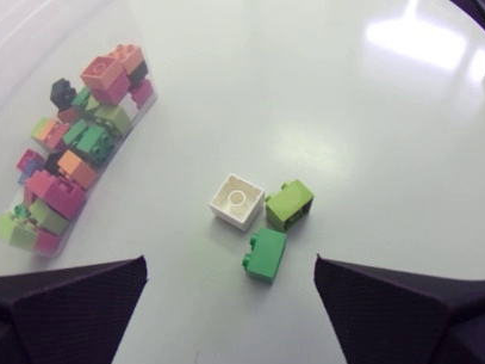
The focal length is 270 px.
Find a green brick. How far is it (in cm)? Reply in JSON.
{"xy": [268, 240], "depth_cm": 18.1}
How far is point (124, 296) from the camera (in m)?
0.084
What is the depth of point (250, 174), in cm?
24.0
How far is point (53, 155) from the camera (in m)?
0.193
